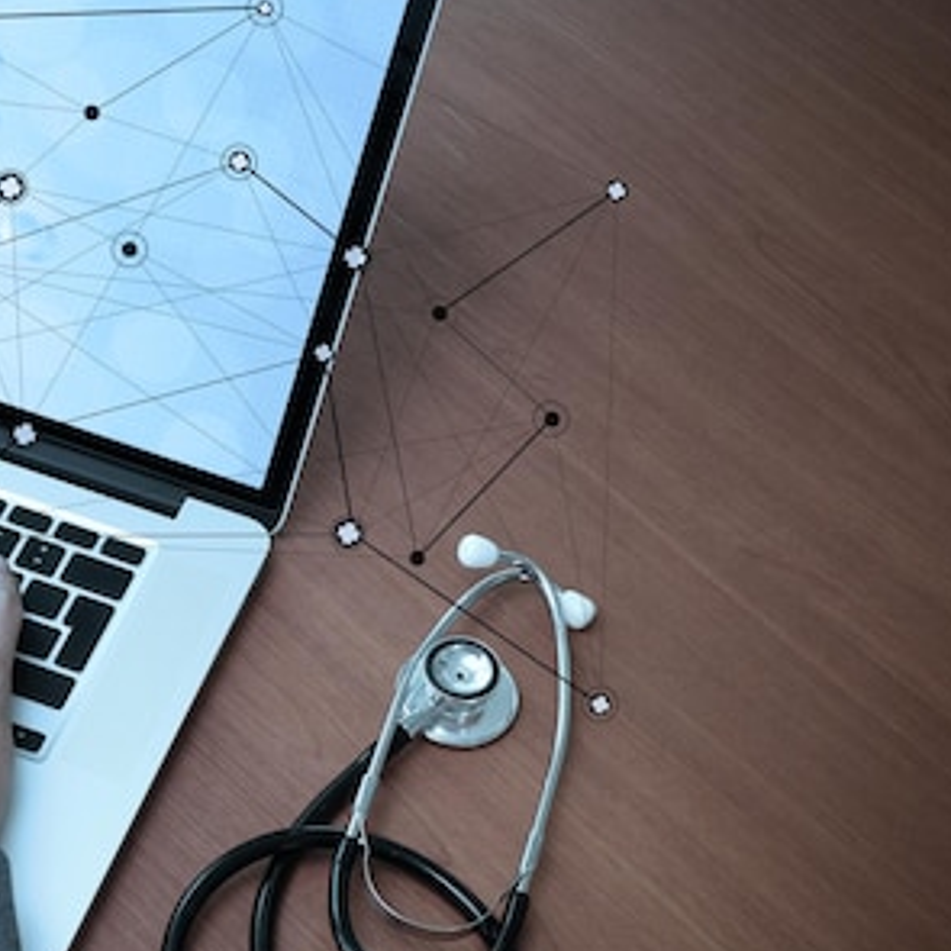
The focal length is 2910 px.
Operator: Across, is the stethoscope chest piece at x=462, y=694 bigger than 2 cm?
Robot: yes
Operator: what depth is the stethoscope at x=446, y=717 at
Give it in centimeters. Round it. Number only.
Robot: 112
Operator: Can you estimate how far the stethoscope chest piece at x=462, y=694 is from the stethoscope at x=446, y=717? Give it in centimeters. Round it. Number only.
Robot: 2
